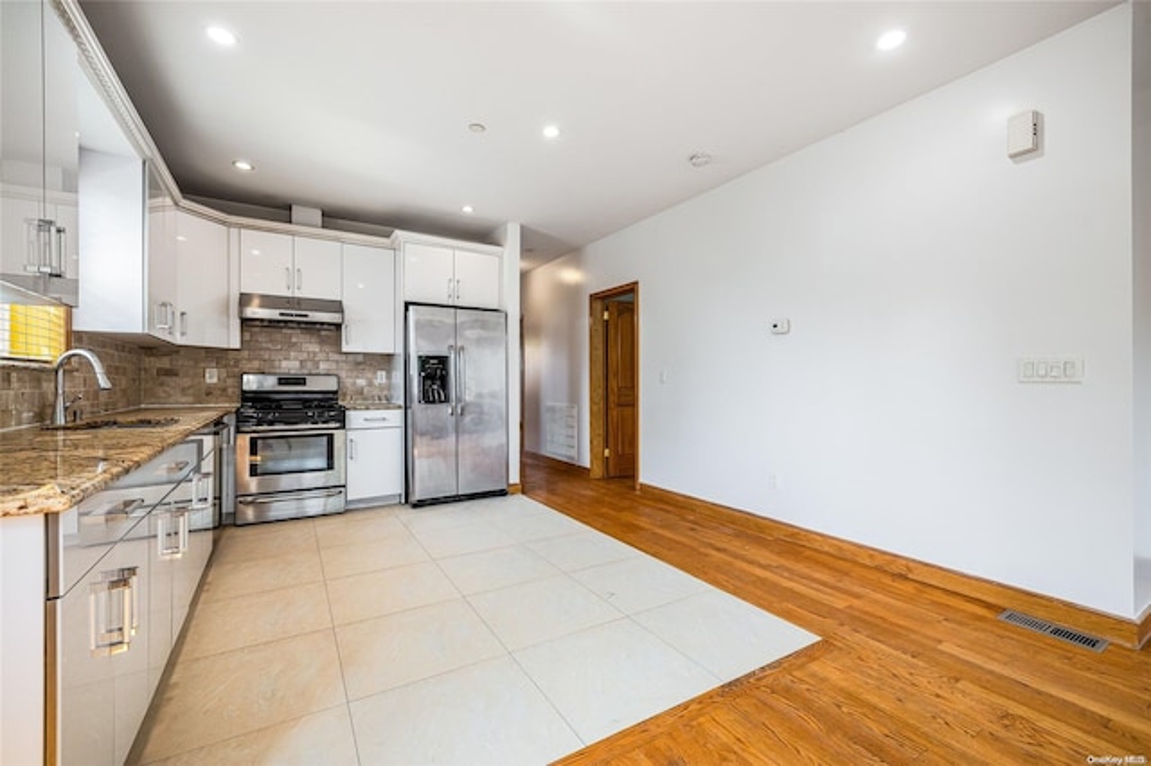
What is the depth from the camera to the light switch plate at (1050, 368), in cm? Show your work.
Edges: (1017, 370), (1083, 370)
Real size across the view ≈ 31.2 cm
Size in pixels = 1083 − 1017 = 66 px
Focal length ≈ 490 px
Depth = focal length × real size ÷ size in pixels = 490 × 31.2 ÷ 66 = 231.6 cm
